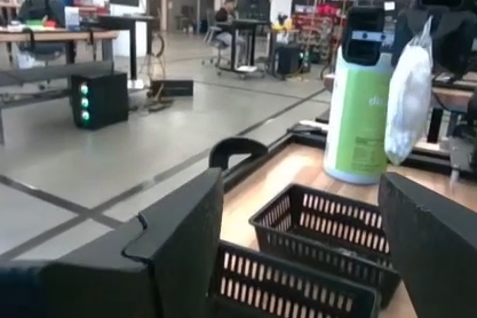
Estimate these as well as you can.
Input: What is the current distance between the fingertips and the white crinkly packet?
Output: 20.3cm
